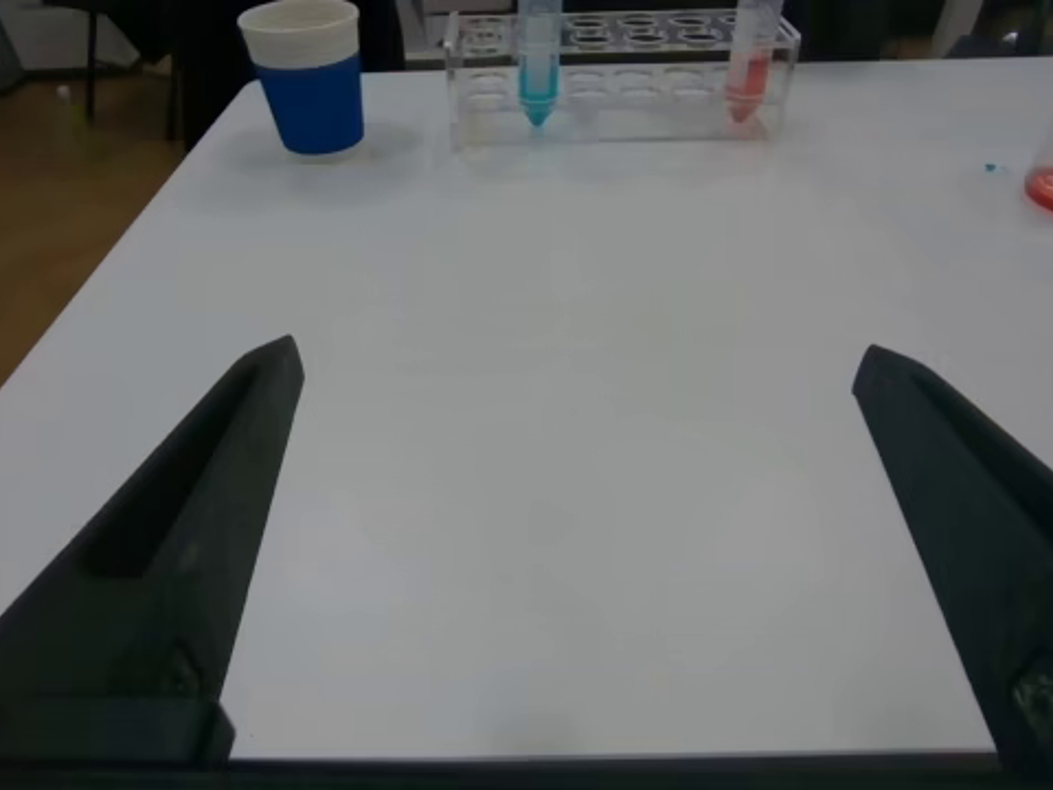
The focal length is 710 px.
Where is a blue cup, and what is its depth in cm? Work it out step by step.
Pixel: (297, 31)
Edge pixels: (261, 81), (359, 75)
Apparent size = √((359 - 261)² + (81 - 75)²) = 98 px
Actual size ≈ 6.3 cm
Depth = focal length · actual size / apparent size = 710 · 6.3 / 98 = 45.6 cm
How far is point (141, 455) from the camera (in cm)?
29.9
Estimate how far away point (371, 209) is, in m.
0.45
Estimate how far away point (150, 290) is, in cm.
38.8
